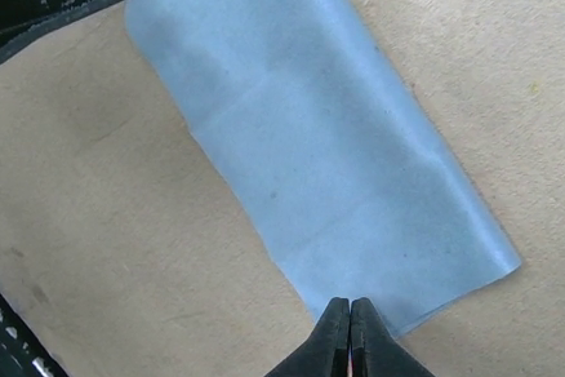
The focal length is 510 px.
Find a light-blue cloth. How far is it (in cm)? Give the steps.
Position in the image: (361, 203)
Edges: (228, 181), (395, 72)
Span in pixels = √((395 − 228)² + (181 − 72)²) = 199 px
True span ≈ 6.6 cm
Distance from the camera = focal length × true span ÷ span in pixels = 510 × 6.6 ÷ 199 = 16.9 cm
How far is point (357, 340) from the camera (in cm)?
10.9
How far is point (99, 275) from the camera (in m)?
0.198
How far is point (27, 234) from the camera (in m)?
0.205
